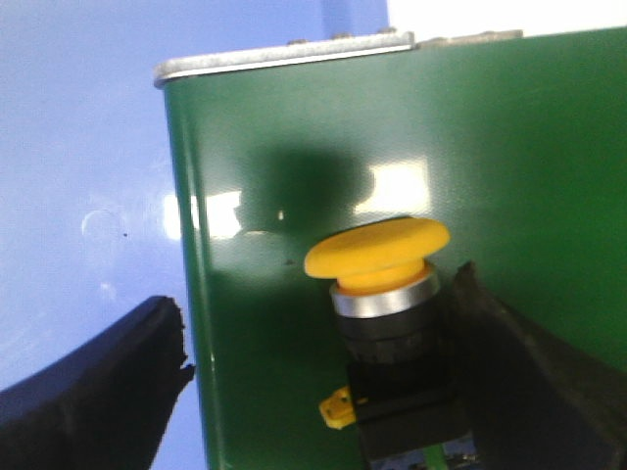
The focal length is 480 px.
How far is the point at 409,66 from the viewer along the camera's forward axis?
14.4 centimetres

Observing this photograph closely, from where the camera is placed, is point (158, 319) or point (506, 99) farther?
point (506, 99)

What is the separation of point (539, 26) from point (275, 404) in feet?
0.618

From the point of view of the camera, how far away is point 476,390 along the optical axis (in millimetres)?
103

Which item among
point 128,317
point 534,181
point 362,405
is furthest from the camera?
point 534,181

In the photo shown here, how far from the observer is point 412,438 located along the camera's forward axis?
122mm

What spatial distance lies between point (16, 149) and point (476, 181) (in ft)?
0.628

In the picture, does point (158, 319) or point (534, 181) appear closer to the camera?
point (158, 319)

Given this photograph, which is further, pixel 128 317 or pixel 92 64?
pixel 92 64

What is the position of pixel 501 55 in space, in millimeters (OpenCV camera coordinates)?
(56, -47, 144)

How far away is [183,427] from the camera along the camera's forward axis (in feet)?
0.699

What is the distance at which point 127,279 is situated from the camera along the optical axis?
8.36 inches

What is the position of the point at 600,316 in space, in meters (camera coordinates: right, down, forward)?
(0.086, 0.031, 0.147)

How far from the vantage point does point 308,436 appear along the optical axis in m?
0.150

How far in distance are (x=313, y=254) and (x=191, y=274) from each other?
0.039 metres

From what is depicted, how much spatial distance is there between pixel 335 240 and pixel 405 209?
2.4cm

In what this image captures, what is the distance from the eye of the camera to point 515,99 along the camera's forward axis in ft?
0.472

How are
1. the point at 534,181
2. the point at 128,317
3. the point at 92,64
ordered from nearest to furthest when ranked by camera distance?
the point at 128,317 < the point at 534,181 < the point at 92,64

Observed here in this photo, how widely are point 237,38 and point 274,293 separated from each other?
0.391 ft

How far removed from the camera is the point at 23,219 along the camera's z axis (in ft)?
0.696

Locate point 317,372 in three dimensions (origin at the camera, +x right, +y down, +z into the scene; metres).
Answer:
(0.001, 0.049, 0.149)

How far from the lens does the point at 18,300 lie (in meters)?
0.213

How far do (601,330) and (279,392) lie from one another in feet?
0.327
